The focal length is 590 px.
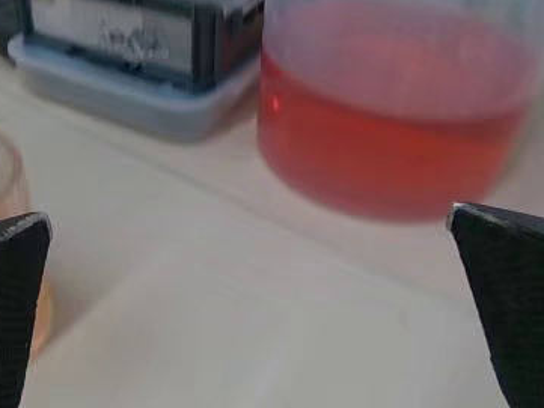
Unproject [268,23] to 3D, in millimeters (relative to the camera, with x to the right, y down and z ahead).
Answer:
(-2, -104, 339)

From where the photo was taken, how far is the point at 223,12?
363 mm

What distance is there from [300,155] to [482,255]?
0.819 ft

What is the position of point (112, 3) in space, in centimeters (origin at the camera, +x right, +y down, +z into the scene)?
(-10.6, -13.3, 37.9)

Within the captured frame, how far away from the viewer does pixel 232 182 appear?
373 mm

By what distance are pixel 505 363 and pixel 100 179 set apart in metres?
0.307

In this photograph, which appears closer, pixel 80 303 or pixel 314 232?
pixel 80 303

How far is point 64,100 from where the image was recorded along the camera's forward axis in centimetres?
40.9

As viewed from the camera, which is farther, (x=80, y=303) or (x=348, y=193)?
(x=348, y=193)

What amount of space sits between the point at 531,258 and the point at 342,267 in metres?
0.245

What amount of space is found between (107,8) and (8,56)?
124mm

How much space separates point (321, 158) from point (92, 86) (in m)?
0.164

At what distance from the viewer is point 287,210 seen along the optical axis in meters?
0.360

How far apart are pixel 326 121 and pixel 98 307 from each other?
155 mm

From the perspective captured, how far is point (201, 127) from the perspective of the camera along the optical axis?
15.38 inches

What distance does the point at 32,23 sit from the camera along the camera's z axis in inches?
16.42

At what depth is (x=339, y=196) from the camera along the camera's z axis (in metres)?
0.350

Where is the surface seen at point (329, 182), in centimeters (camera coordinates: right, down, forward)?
(3.2, -1.2, 34.7)

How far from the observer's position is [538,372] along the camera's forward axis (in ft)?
0.279

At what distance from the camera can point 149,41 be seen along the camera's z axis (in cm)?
38.4
